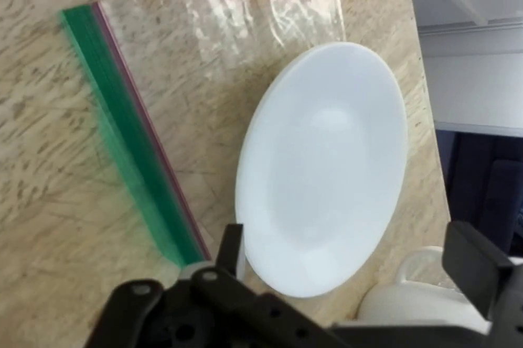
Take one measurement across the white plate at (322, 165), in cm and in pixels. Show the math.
Actual span ~ 17.4 cm
Edge pixels: (293, 295), (349, 43)
Span in pixels = sqrt((349 - 293)**2 + (295 - 43)**2) = 258 px
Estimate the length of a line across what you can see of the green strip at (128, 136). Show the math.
Actual span ~ 1.9 cm
Edge pixels: (107, 146), (143, 130)
Span in pixels = sqrt((143 - 107)**2 + (146 - 130)**2) = 39 px
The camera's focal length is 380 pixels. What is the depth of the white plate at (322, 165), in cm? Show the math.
Distance from the camera = focal length * actual span / span in pixels = 380 * 17.4 / 258 = 25.6 cm
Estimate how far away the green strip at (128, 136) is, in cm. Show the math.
Distance from the camera = focal length * actual span / span in pixels = 380 * 1.9 / 39 = 18.5 cm
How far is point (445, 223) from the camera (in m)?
0.476
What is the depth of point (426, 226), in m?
0.441
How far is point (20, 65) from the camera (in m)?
0.150
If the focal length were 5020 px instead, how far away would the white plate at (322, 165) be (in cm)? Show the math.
Distance from the camera = focal length * actual span / span in pixels = 5020 * 17.4 / 258 = 338.6 cm
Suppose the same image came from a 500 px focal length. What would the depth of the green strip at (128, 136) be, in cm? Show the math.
Distance from the camera = focal length * actual span / span in pixels = 500 * 1.9 / 39 = 24.4 cm
